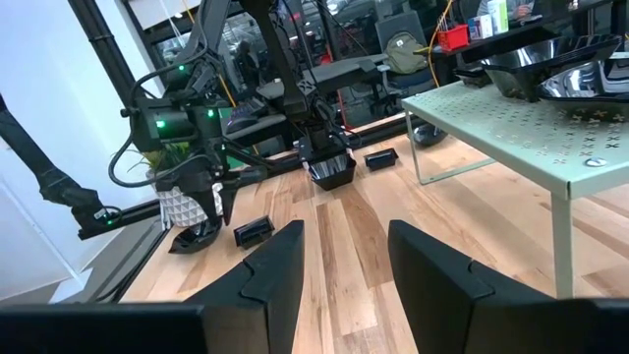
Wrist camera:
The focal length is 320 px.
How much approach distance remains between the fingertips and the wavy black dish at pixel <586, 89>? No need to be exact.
0.14 m
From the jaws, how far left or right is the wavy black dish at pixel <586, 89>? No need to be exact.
0.18 m right
